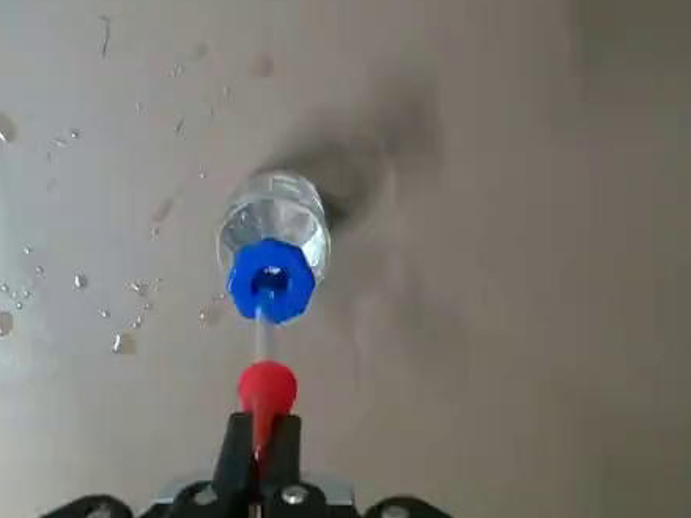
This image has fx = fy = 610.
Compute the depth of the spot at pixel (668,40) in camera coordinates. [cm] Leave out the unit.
33.7
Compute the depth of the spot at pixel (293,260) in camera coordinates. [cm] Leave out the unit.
24.6
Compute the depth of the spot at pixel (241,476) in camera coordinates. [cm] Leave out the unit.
11.9
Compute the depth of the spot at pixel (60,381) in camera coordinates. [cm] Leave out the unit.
36.8
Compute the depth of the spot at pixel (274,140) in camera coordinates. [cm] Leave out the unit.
33.2
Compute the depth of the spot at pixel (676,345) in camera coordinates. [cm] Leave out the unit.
40.7
